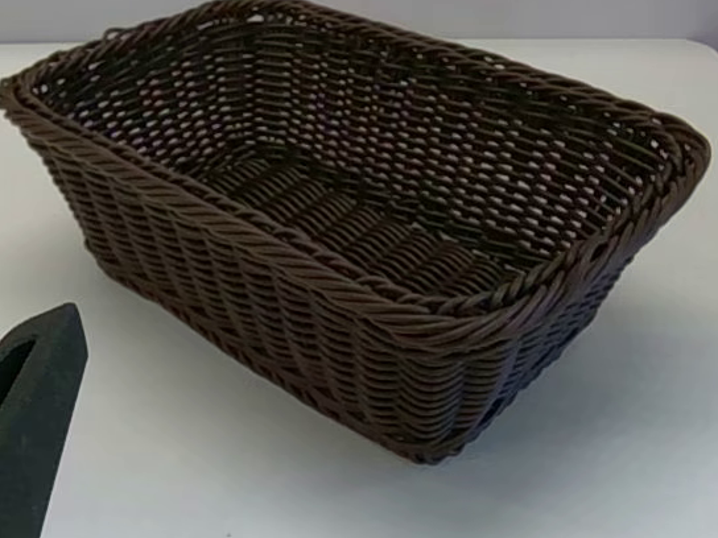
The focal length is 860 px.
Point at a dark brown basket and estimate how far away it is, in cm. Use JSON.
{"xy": [354, 214], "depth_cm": 53.7}
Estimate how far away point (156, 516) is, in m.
0.380
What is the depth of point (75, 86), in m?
0.475
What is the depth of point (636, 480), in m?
0.389
